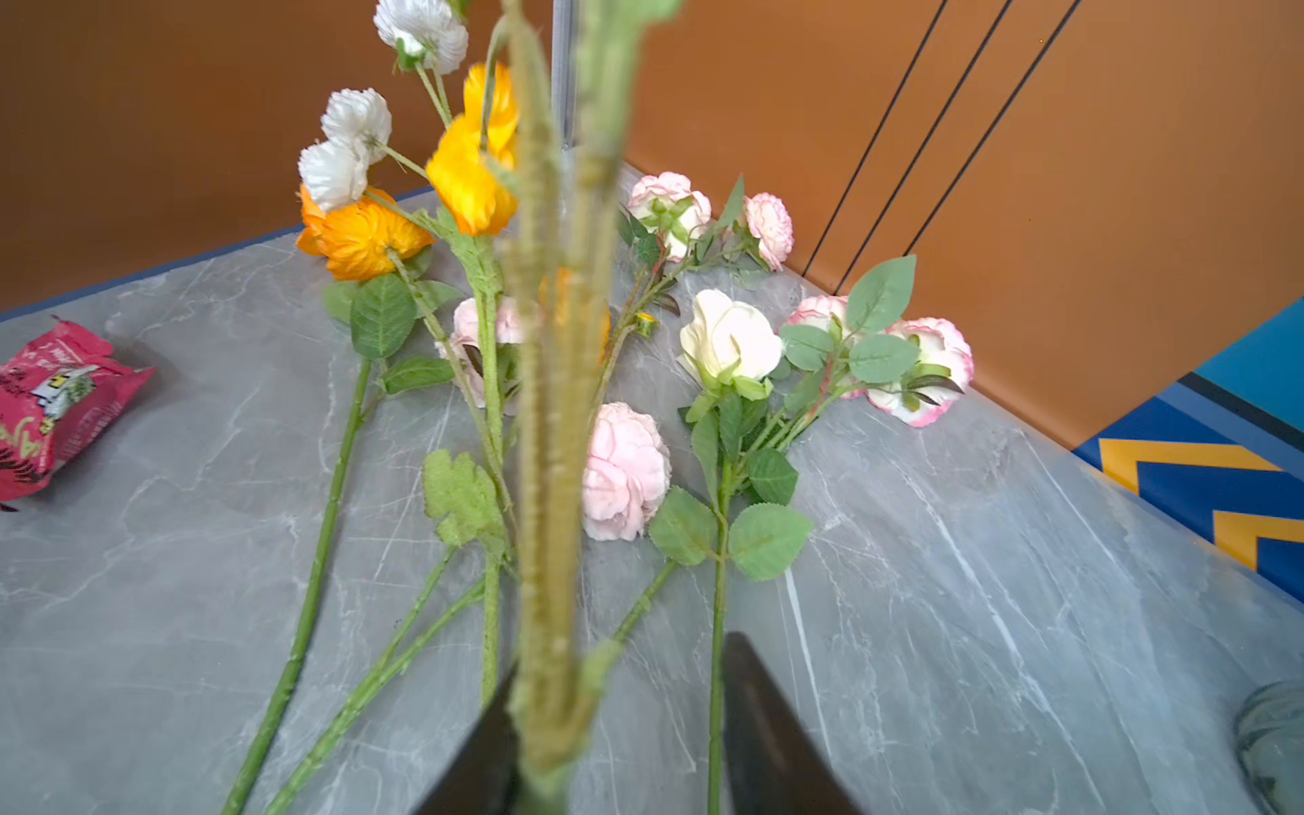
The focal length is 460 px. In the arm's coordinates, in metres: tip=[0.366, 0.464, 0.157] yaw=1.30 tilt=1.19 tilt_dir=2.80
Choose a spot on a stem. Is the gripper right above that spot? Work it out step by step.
Stem: pixel (255, 756)
Where the gripper would land: (580, 743)
Gap right in the image ≈ -0.124 m
Gap up in the image ≈ -0.004 m
Image right, in the arm's axes = (cos(yaw), sin(yaw)) = (cos(1.30), sin(1.30)) = (0.267, 0.964)
Image up, in the arm's axes = (-sin(yaw), cos(yaw)) = (-0.964, 0.267)
Move = gap right · image right + gap up · image up = -0.124 · (0.267, 0.964) + (-0.004) · (-0.964, 0.267) = (-0.029, -0.121) m
New position = tip + move = (0.366, 0.464) + (-0.029, -0.121) = (0.337, 0.343) m
Distance to move = √((-0.029)² + (-0.121)²) = 0.124 m
Lined up (within 0.02 m)? 0.124 ≥ 0.02, so no
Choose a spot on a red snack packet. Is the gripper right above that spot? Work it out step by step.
Red snack packet: pixel (92, 383)
Where the gripper would land: (580, 743)
Gap right in the image ≈ -0.257 m
Gap up in the image ≈ 0.135 m
Image right, in the arm's axes = (cos(yaw), sin(yaw)) = (cos(1.30), sin(1.30)) = (0.267, 0.964)
Image up, in the arm's axes = (-sin(yaw), cos(yaw)) = (-0.964, 0.267)
Move = gap right · image right + gap up · image up = -0.257 · (0.267, 0.964) + 0.135 · (-0.964, 0.267) = (-0.199, -0.212) m
New position = tip + move = (0.366, 0.464) + (-0.199, -0.212) = (0.167, 0.252) m
Distance to move = √((-0.199)² + (-0.212)²) = 0.291 m
Lined up (within 0.02 m)? 0.291 ≥ 0.02, so no
